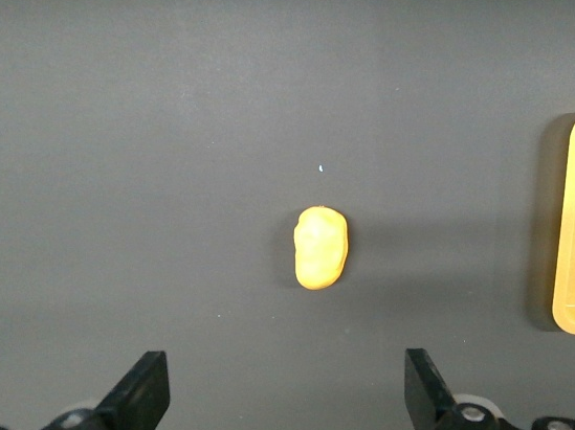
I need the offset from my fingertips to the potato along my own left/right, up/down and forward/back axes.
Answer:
1.7 cm to the right, 1.4 cm up, 26.0 cm forward
